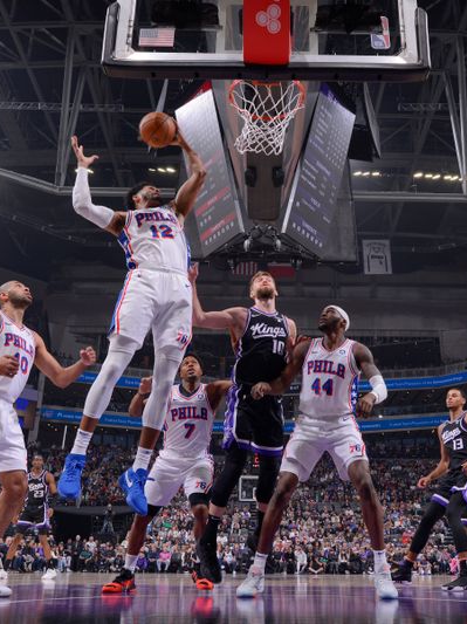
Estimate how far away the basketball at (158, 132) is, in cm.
434.8
